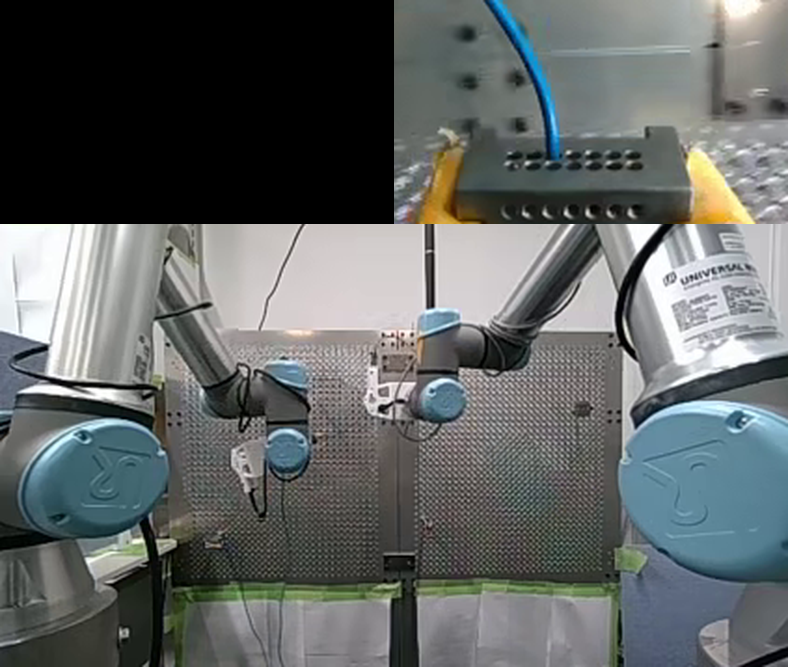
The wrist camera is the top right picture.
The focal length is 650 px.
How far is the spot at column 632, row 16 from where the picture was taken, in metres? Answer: 0.413 metres
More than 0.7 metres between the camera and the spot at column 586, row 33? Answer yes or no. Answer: no
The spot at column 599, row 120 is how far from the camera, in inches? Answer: 16.8 inches
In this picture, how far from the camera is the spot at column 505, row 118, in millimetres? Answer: 420 millimetres
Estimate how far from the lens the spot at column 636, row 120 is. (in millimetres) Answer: 430 millimetres
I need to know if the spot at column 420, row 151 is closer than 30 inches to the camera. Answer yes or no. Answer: yes
